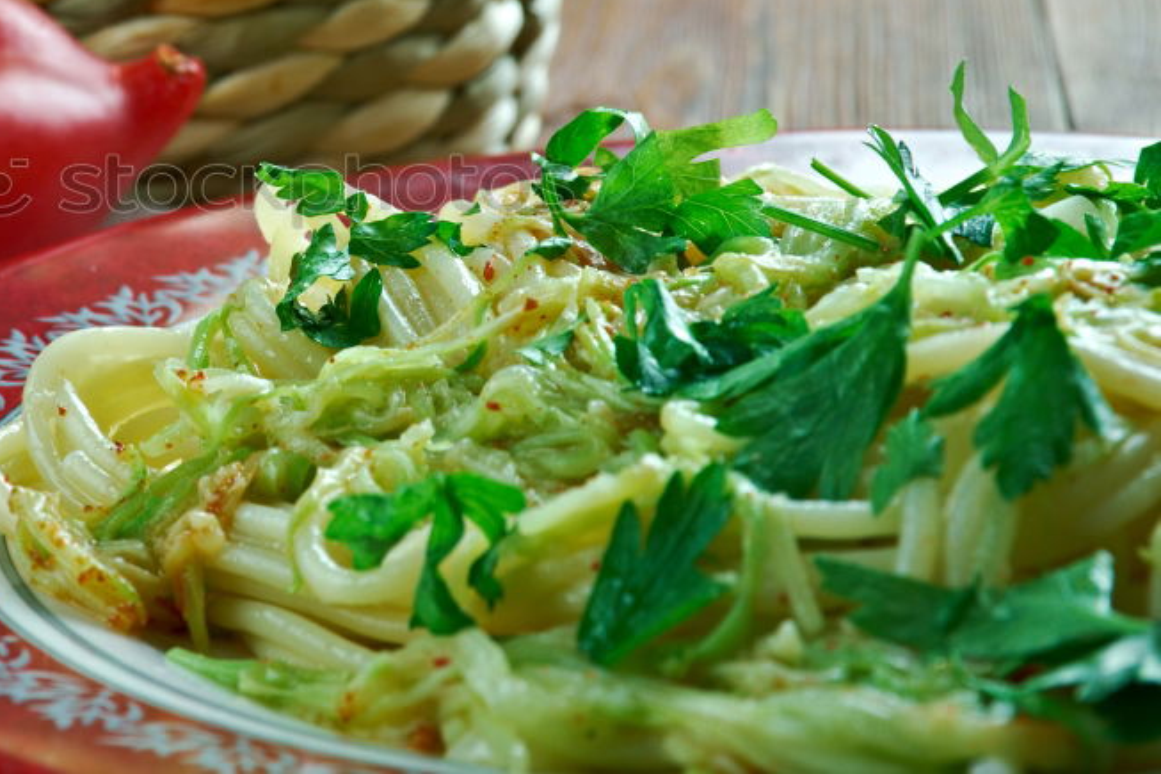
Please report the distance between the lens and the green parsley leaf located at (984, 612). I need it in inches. 15.5
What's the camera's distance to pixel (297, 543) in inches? 17.0
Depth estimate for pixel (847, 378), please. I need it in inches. 16.3
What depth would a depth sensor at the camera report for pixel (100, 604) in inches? 17.0
